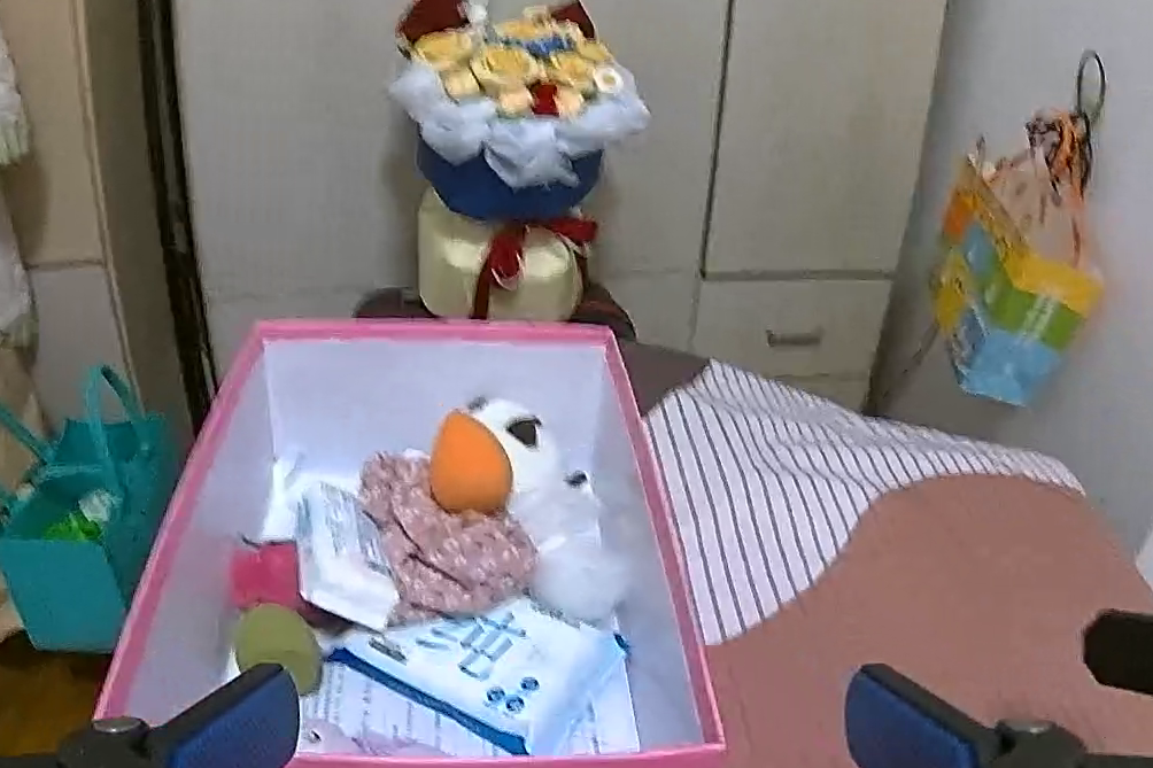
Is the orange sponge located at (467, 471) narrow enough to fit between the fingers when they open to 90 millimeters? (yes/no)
yes
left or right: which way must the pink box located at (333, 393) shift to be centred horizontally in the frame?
right
